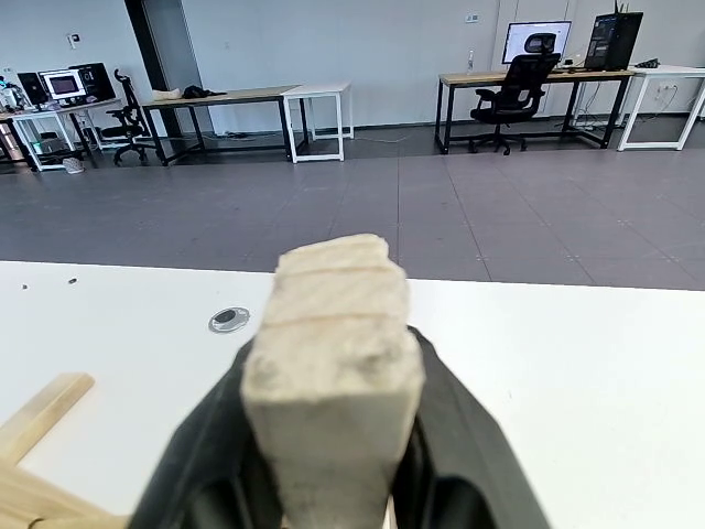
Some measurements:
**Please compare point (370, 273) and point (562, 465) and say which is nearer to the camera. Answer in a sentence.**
Between point (370, 273) and point (562, 465), the one that comes first in depth is point (370, 273).

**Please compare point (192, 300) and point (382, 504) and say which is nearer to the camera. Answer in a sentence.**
Between point (192, 300) and point (382, 504), the one that comes first in depth is point (382, 504).

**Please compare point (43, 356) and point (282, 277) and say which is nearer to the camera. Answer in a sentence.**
Between point (43, 356) and point (282, 277), the one that comes first in depth is point (282, 277).

